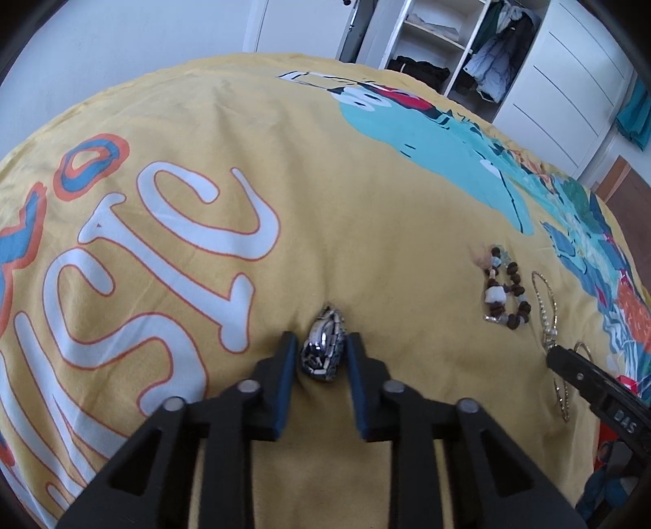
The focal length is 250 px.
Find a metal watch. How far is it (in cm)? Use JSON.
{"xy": [322, 352], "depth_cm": 10.0}
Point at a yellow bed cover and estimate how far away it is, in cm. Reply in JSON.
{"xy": [366, 203], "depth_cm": 16.6}
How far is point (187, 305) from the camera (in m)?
0.094
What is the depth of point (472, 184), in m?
0.244
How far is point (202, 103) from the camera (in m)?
0.198
